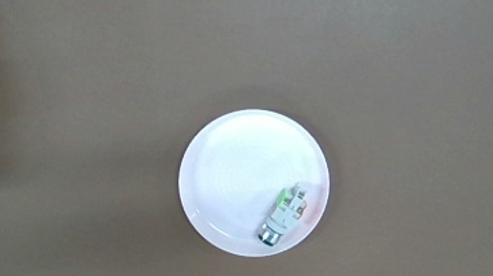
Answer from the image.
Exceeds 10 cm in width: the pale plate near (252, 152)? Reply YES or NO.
YES
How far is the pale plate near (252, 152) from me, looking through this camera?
25.6 in
